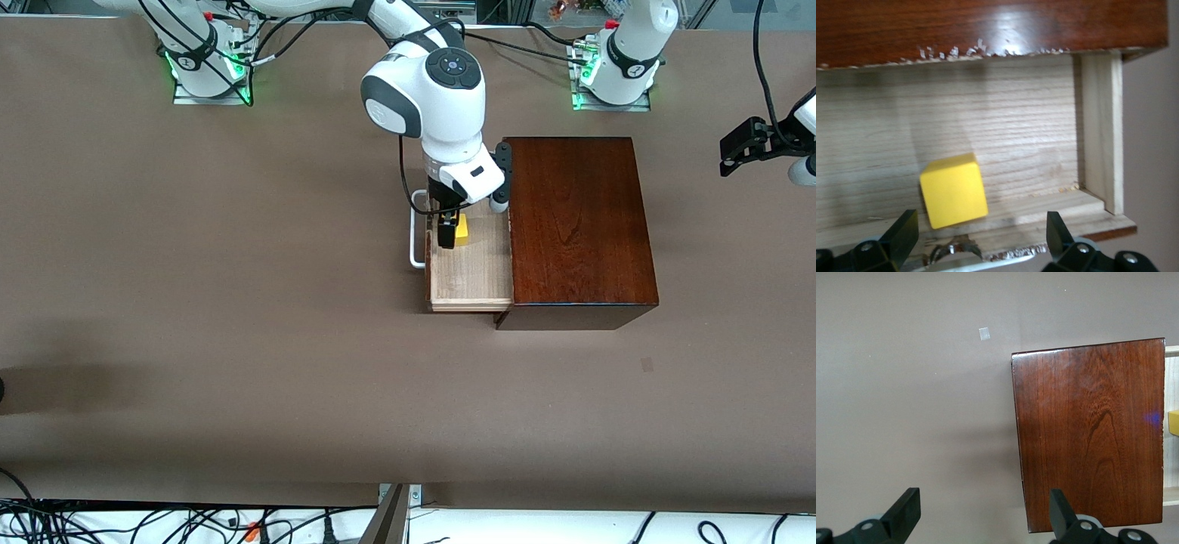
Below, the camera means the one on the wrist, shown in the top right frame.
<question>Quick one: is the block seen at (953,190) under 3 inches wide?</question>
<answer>Yes</answer>
